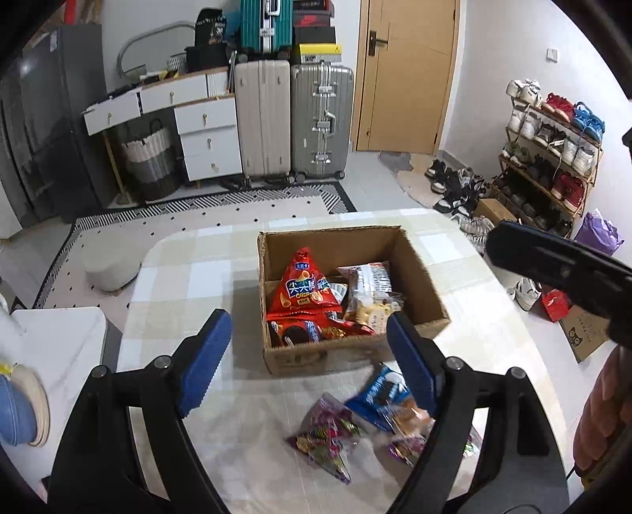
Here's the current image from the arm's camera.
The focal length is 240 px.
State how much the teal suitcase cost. Can't tell from a photo
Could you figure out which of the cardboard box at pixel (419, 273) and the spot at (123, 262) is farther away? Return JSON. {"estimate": "spot at (123, 262)"}
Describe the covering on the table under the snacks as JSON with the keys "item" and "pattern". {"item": "tablecloth", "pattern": "checked"}
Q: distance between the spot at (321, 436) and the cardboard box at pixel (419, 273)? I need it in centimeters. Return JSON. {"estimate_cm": 27.4}
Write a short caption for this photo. Robot grippers over a box of snacks
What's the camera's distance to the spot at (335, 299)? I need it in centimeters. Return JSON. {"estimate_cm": 35.0}
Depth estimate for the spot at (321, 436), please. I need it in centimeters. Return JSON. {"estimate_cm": 24.6}
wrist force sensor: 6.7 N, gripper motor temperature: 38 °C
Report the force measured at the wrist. The wrist force sensor reads 6.7 N.
